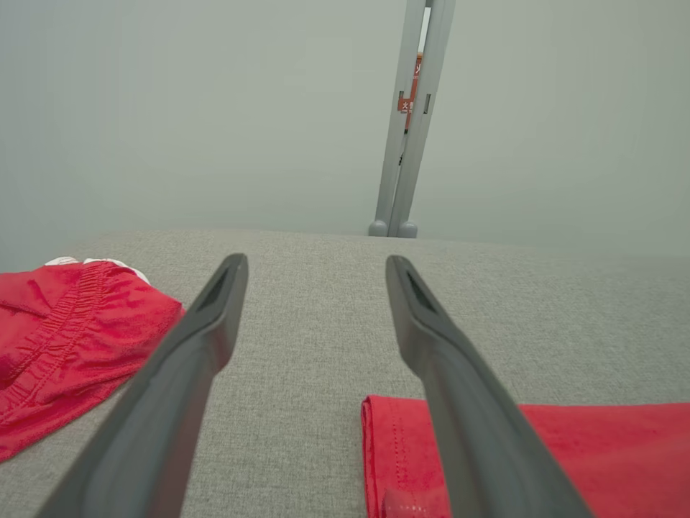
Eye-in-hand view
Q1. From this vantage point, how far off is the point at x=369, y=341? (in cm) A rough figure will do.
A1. 28

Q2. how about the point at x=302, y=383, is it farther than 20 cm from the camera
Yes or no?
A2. Yes

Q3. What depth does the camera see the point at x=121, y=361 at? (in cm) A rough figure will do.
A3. 22

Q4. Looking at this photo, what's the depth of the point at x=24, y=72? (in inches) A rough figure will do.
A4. 21

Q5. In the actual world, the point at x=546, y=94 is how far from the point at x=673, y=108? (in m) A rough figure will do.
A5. 0.27

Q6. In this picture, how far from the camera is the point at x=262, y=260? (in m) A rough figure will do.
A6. 0.36

